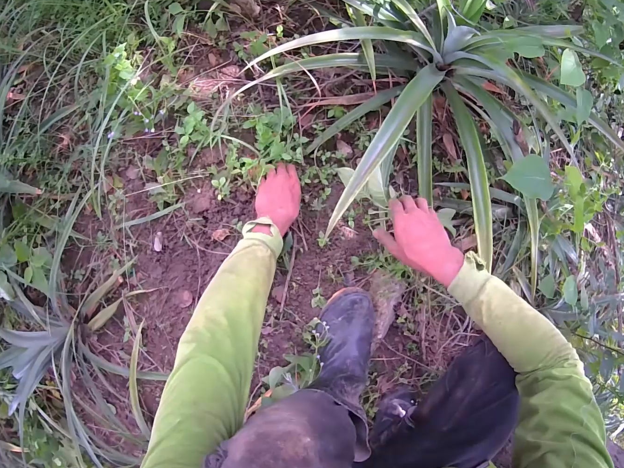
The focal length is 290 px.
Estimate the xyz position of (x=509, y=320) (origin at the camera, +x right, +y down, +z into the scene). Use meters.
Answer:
(0.256, 0.116, 0.294)

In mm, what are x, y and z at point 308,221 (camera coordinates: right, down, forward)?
(-8, -25, 604)

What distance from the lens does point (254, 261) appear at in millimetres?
424

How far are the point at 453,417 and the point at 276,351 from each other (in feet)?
1.236

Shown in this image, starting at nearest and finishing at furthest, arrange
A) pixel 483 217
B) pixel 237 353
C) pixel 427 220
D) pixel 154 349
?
pixel 237 353
pixel 427 220
pixel 483 217
pixel 154 349

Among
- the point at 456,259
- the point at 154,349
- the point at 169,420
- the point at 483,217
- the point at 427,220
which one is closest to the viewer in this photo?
the point at 169,420

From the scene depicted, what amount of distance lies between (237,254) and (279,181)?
7.31 inches

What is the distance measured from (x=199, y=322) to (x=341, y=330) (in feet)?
0.979

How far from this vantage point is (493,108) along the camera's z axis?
1.588 feet

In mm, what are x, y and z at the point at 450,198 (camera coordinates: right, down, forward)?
(347, -89, 654)

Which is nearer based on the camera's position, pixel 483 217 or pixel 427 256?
pixel 427 256

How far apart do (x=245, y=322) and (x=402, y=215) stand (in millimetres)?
278

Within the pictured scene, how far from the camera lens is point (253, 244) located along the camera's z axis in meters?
0.445

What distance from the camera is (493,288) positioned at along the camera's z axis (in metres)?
0.320

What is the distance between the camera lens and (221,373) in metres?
0.278

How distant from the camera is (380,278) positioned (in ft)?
1.952

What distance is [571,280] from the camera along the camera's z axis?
459 mm

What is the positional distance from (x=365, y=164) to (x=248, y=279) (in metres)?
0.230

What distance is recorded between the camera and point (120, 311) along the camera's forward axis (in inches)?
21.88

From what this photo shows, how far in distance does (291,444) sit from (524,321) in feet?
1.046

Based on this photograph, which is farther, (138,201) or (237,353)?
(138,201)

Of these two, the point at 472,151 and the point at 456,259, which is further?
the point at 472,151

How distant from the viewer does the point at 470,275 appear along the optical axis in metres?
0.339
